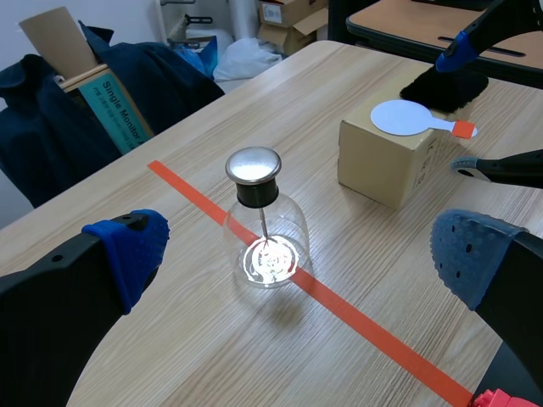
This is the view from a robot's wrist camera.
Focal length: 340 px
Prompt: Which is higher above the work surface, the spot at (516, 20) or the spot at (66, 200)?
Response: the spot at (516, 20)

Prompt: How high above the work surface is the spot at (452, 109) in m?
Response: about 0.103 metres

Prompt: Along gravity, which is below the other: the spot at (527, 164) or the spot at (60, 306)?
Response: the spot at (527, 164)

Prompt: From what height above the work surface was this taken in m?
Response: about 0.343 metres

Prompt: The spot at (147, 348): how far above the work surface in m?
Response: about 0.000 metres

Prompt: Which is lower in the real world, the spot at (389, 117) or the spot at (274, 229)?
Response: the spot at (274, 229)

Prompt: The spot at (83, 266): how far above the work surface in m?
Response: about 0.281 metres

